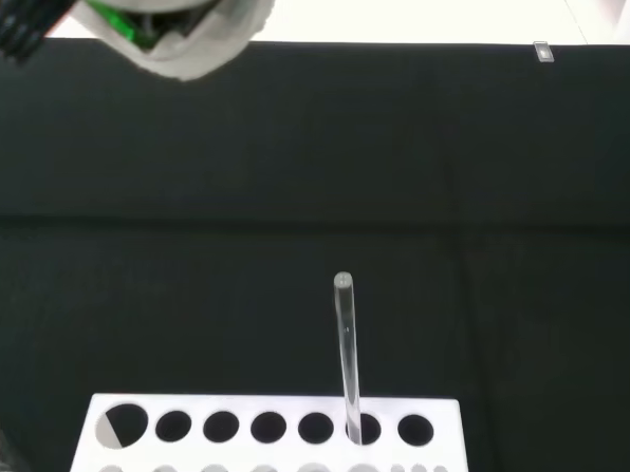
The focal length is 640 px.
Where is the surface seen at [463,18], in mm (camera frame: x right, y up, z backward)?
(516, 757, -2257)

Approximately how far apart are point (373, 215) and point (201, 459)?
32.5cm

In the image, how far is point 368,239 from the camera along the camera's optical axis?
2.012 ft

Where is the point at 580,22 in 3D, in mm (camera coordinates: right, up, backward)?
(913, 734, -2231)

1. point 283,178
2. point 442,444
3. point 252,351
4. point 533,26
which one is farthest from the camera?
point 533,26

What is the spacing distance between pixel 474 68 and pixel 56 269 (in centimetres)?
54.3

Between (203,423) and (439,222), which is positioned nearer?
(203,423)

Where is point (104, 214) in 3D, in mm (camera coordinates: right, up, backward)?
(-207, 21, -642)

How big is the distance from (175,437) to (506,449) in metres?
0.23

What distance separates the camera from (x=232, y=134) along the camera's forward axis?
28.65 inches

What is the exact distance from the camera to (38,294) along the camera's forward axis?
22.64 inches

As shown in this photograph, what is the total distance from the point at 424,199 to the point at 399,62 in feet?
0.83

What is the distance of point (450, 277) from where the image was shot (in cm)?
57.9

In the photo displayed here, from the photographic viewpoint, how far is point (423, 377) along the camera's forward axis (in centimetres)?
50.9

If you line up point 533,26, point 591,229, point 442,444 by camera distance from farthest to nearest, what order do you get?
1. point 533,26
2. point 591,229
3. point 442,444

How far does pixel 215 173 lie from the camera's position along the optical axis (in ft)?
2.24

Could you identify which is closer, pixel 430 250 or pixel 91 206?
pixel 430 250

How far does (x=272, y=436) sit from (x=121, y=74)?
53.3 centimetres

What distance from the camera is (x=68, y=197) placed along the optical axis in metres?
0.66

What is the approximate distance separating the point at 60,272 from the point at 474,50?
57.4cm

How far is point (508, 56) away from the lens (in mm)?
830

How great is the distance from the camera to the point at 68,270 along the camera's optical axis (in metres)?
0.59

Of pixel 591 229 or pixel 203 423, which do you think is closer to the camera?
pixel 203 423
